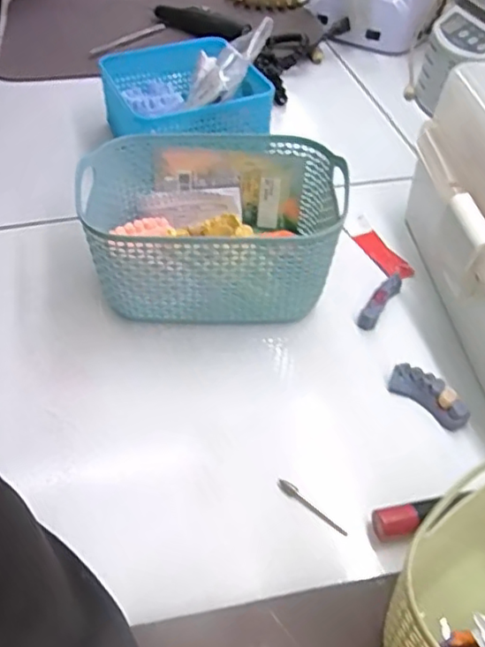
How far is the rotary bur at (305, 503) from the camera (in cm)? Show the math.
Opposite edges: (278, 481), (347, 534)
True size ~ 4.8 cm
Size in the image = sqrt((347 - 278)**2 + (534 - 481)**2) = 87 px
Focal length ~ 590 px
Depth = focal length * true size / size in the image = 590 * 4.8 / 87 = 32.6 cm
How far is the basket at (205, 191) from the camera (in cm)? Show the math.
Opposite edges: (76, 211), (347, 211)
True size ~ 19.1 cm
Size in the image = 347 - 76 = 271 px
Depth = focal length * true size / size in the image = 590 * 19.1 / 271 = 41.6 cm
